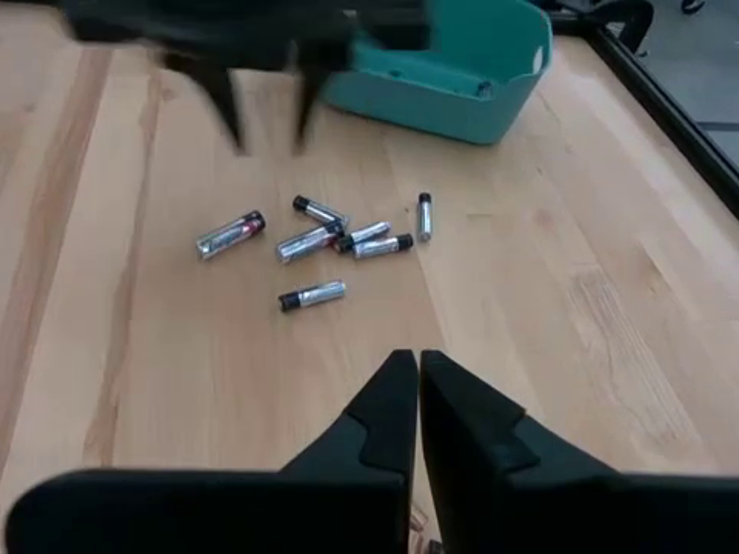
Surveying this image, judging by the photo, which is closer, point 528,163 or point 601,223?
point 601,223

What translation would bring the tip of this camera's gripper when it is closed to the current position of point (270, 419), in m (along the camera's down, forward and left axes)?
(0.057, 0.157, 0.064)

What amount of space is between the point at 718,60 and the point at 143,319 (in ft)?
11.731

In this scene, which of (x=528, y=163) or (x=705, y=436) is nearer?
(x=705, y=436)

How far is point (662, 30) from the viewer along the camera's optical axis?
119.63 inches

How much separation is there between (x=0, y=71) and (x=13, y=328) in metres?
0.278

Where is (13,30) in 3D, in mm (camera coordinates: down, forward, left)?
(-234, 470, 337)

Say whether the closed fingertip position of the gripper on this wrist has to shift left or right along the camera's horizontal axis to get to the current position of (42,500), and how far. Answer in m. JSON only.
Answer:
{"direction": "left", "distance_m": 0.034}

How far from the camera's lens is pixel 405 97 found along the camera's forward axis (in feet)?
1.363

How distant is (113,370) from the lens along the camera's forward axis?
0.892 ft

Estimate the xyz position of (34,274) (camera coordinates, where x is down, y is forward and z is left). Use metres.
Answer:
(-0.001, 0.303, 0.205)

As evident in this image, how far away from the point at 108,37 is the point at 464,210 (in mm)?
260

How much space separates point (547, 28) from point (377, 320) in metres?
0.309

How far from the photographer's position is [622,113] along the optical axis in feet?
1.718

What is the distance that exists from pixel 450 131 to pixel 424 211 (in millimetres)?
101

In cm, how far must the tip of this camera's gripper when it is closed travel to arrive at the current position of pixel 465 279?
24.5

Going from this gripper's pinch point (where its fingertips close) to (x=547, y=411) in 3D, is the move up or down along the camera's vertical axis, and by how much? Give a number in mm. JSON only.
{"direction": "down", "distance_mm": 60}

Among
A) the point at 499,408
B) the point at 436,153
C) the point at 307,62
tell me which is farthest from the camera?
the point at 436,153

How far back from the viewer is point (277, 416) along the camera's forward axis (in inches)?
10.55

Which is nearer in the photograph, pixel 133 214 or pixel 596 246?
pixel 133 214

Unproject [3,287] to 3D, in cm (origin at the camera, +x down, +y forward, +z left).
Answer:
(0.6, 29.5, 21.8)

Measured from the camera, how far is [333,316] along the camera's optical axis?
314 millimetres

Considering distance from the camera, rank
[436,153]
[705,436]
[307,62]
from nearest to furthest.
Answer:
[307,62]
[705,436]
[436,153]

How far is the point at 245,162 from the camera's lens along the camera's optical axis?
394 mm

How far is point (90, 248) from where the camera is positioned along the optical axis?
321 mm

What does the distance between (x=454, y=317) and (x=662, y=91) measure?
398 mm

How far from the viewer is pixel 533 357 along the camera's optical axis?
31.4 centimetres
